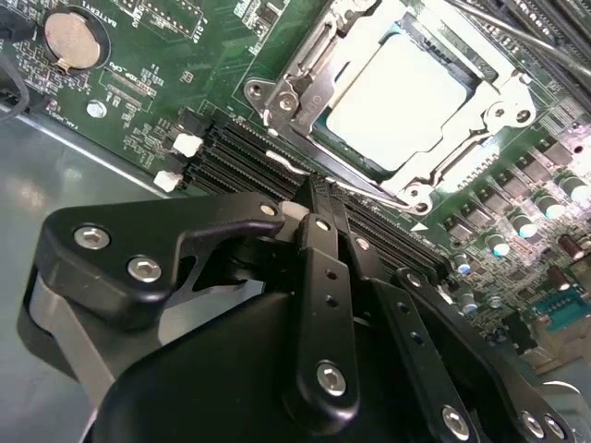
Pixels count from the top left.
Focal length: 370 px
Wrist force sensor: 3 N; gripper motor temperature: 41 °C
Please report the distance between the lens and the surface at [354, 175]. Reply in plain English. As far as I can tell, the surface at [354, 175] is 16.6 cm from the camera.
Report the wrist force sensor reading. The wrist force sensor reads 3 N.
Looking at this photo, is the surface at [309, 157] or the surface at [445, 256] farther from where the picture was taken? Reply in plain English. As for the surface at [309, 157] and the surface at [445, 256], the farther away is the surface at [445, 256].
Distance of the motherboard at [167, 55] from the lens? Reply in plain English. Relative to the camera, the motherboard at [167, 55] sits at a depth of 14.2 cm.
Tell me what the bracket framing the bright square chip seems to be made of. Shiny metal
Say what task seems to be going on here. Working on a computer's circuit board
What's the camera depth reading for the surface at [274, 79]? Reply in plain English. From the viewpoint of this photo, the surface at [274, 79] is 14.6 cm away.
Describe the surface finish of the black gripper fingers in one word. Smooth
